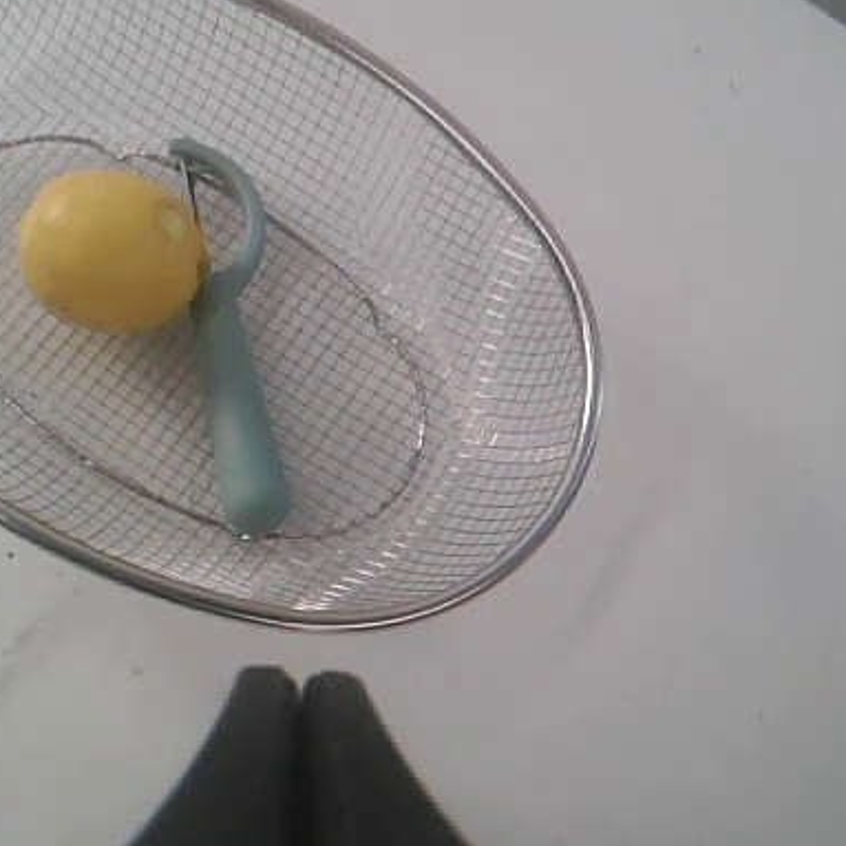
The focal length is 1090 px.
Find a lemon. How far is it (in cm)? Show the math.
Location: (109, 241)
Edges: (20, 251), (204, 251)
Apparent size = 204 - 20 = 184 px
Physical size ~ 6.3 cm
Depth = focal length * physical size / apparent size = 1090 * 6.3 / 184 = 37.3 cm
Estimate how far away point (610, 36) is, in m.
0.50
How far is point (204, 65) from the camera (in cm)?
43.2
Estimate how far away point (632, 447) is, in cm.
42.9
